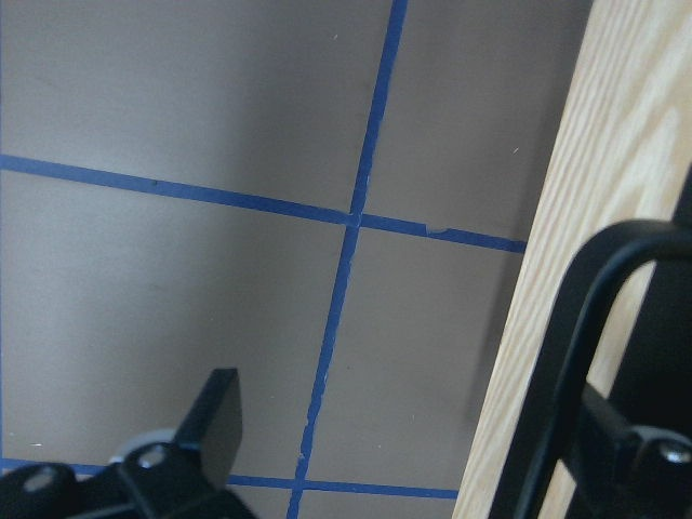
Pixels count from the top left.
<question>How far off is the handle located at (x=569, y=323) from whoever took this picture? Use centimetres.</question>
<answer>Approximately 12 cm</answer>
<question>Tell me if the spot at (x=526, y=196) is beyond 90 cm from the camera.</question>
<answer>No</answer>
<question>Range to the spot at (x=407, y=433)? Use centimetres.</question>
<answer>Approximately 43 cm</answer>
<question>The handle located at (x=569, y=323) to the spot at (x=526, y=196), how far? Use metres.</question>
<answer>Approximately 0.27 m</answer>
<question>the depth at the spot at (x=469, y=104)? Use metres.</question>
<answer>Approximately 0.35 m</answer>
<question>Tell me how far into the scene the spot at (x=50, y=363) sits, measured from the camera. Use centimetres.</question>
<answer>Approximately 37 cm</answer>
